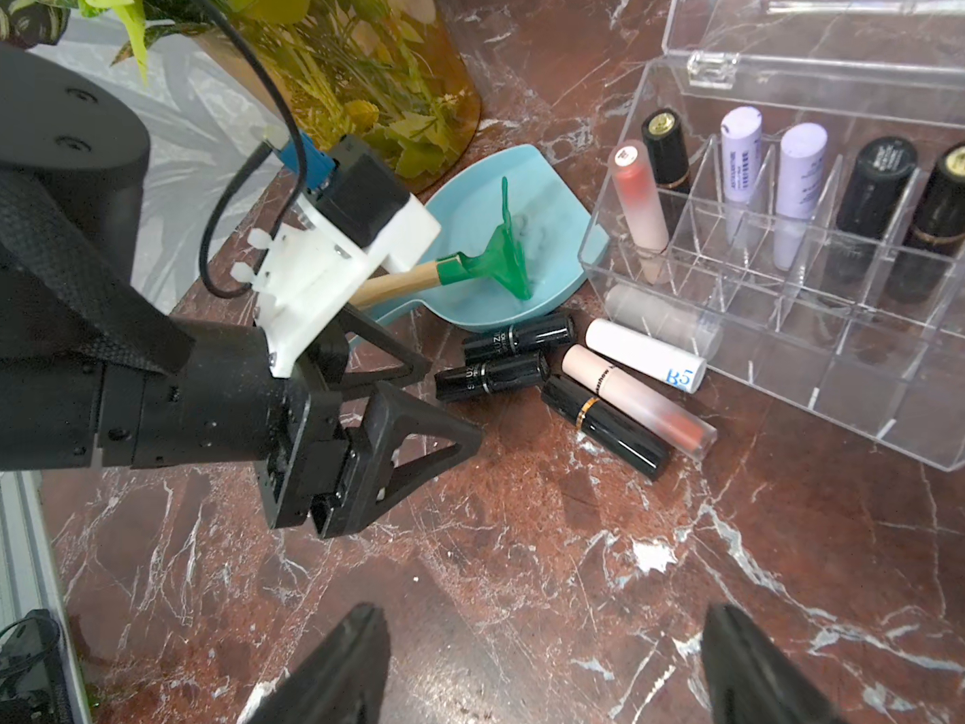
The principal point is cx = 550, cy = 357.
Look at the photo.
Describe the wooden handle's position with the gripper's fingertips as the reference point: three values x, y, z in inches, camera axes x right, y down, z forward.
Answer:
(-3.1, -4.1, 8.8)
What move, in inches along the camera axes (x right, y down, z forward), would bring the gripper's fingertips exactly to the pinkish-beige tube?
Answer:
(2.2, -1.0, 5.8)
